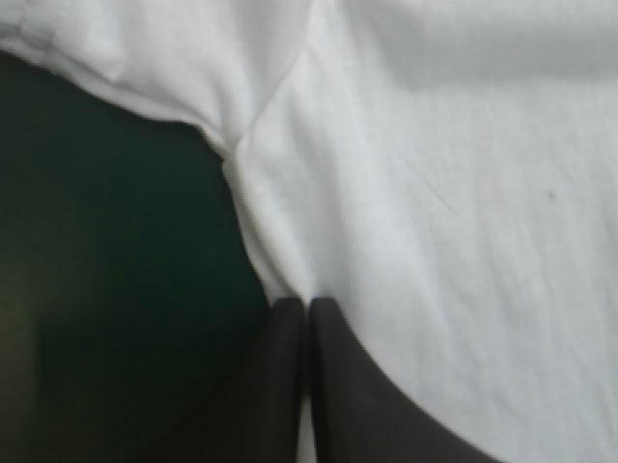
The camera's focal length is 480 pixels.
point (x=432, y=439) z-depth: 0.063 metres
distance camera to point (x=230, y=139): 0.110 metres
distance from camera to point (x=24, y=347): 0.109 metres
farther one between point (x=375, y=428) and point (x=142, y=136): Point (x=142, y=136)
